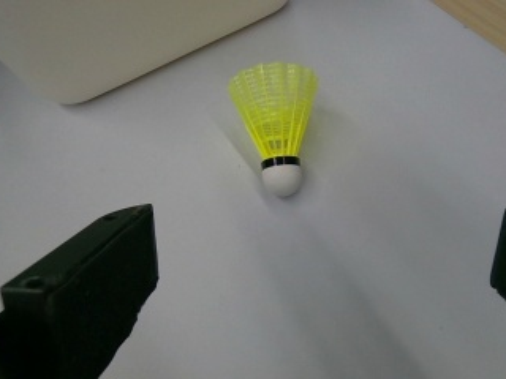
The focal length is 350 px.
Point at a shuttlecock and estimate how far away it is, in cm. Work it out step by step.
Location: (277, 128)
Endpoints: (273, 63), (273, 193)
Size in the image = 193 - 63 = 130 px
Actual size ≈ 8.3 cm
Distance from the camera = focal length × actual size / size in the image = 350 × 8.3 / 130 = 22.3 cm
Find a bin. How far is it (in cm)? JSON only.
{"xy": [114, 38], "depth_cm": 25.1}
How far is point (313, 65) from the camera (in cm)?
29.6
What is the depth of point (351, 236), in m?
0.224
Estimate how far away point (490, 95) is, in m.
0.272
